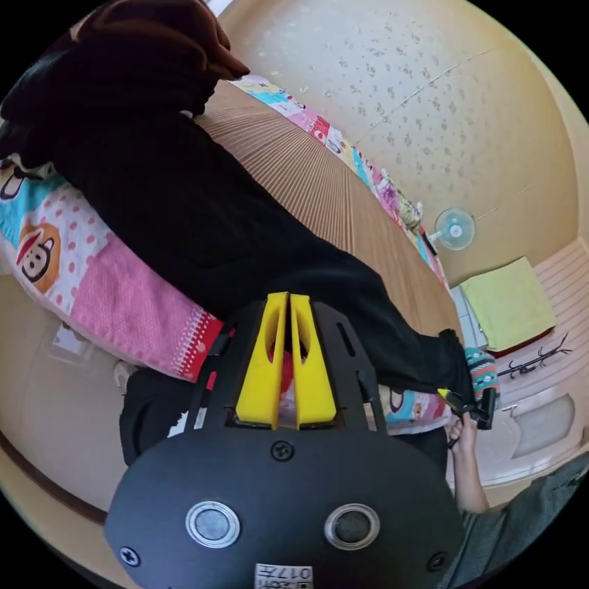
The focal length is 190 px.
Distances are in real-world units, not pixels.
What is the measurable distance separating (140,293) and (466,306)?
2413 millimetres

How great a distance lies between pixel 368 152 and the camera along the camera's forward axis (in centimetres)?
114.3

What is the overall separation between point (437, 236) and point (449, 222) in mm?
179

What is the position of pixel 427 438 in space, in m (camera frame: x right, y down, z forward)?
(0.415, 0.441, 0.413)

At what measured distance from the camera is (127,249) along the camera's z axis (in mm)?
120

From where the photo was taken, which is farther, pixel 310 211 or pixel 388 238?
pixel 388 238

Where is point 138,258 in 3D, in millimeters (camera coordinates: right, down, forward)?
(-125, -30, 125)

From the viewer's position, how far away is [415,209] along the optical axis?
1.028m

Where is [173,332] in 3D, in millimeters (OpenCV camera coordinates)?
(-94, 29, 132)

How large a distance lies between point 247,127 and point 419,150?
1.377m

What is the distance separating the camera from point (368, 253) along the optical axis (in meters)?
0.443

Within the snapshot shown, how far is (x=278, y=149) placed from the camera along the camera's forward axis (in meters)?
0.383

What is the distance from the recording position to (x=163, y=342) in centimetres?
12.8

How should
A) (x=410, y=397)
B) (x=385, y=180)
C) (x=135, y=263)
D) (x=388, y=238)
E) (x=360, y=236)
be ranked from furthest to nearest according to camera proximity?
1. (x=385, y=180)
2. (x=388, y=238)
3. (x=360, y=236)
4. (x=410, y=397)
5. (x=135, y=263)

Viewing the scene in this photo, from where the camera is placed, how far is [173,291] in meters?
0.137

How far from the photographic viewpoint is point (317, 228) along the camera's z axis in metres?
0.329

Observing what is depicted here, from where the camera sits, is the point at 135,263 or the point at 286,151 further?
the point at 286,151

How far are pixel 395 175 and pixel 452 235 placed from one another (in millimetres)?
646

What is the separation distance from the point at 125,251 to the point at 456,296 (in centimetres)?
250.1

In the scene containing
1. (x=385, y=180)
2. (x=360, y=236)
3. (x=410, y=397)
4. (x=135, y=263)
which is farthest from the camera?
(x=385, y=180)

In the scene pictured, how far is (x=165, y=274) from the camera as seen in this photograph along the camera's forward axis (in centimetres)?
13.6

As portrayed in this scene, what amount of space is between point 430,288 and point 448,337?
0.274 metres

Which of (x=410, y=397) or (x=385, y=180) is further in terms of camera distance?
(x=385, y=180)
